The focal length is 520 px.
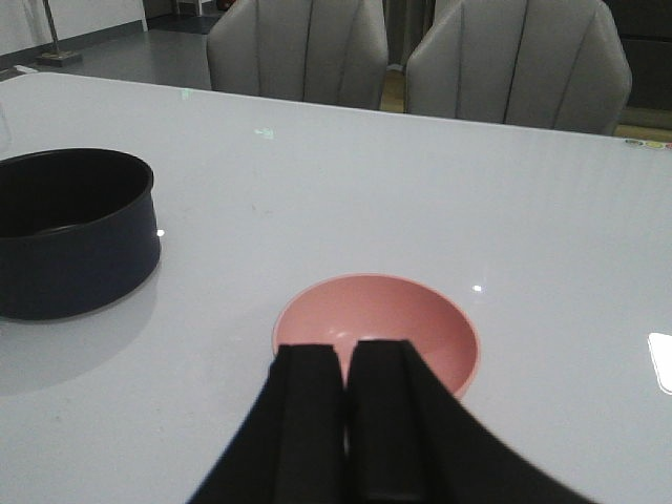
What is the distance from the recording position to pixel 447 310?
372 millimetres

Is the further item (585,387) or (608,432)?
(585,387)

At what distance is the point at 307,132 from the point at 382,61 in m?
0.490

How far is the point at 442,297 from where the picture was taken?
1.233ft

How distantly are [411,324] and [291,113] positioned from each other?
0.582 metres

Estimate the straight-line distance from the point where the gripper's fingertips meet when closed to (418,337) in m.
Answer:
0.277

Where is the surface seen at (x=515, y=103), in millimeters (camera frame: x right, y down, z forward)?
(425, -318, 1213)

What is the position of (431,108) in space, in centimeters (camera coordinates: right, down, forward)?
(22.8, -30.5, 120.5)

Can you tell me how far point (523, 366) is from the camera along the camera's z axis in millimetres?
395

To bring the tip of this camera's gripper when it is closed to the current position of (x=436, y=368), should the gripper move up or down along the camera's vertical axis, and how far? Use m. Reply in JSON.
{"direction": "down", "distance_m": 0.057}

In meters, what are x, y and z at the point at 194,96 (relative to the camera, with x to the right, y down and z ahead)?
(-0.253, -0.263, 0.951)

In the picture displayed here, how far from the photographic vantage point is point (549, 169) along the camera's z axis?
70.6 centimetres

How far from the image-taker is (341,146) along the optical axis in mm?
764

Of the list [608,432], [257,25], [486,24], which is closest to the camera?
[608,432]

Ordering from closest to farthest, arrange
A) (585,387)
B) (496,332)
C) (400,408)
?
(400,408)
(585,387)
(496,332)

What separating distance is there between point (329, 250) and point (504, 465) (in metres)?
0.455

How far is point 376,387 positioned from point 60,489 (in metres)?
0.297

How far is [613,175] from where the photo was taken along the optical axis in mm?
693

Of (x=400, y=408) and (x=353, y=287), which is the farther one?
(x=353, y=287)

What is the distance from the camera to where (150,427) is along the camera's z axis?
34.2cm

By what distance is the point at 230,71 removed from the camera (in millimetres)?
1330

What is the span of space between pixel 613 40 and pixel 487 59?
0.831 ft

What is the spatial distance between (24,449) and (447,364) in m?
0.277

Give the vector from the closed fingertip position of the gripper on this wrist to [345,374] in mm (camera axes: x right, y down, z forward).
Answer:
(6, 62, 244)

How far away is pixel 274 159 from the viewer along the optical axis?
0.718 metres

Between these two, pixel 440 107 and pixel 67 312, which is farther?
pixel 440 107

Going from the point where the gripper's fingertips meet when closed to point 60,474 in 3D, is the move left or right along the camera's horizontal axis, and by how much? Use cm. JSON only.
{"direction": "left", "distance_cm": 16.7}
